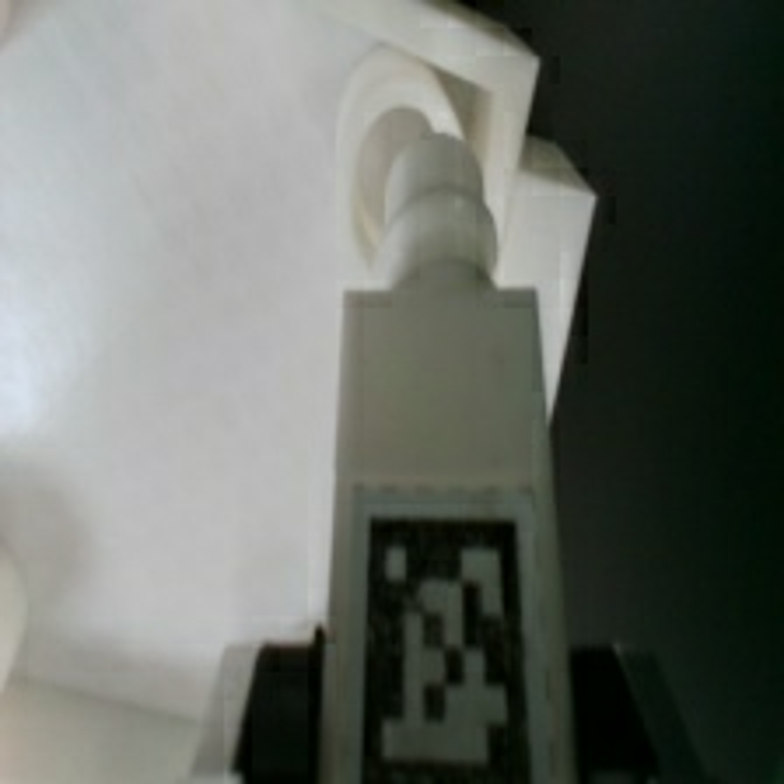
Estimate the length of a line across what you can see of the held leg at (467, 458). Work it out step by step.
Physical size ~ 2.8 cm
Edge pixels: (337, 458), (547, 458)
Apparent size = 547 - 337 = 210 px
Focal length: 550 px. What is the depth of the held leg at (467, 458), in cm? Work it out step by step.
Depth = focal length * physical size / apparent size = 550 * 2.8 / 210 = 7.3 cm
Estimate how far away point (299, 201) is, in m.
0.157
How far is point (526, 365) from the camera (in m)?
0.078
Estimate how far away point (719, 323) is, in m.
0.180
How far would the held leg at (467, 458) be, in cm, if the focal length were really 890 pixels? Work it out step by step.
Depth = focal length * physical size / apparent size = 890 * 2.8 / 210 = 11.9 cm
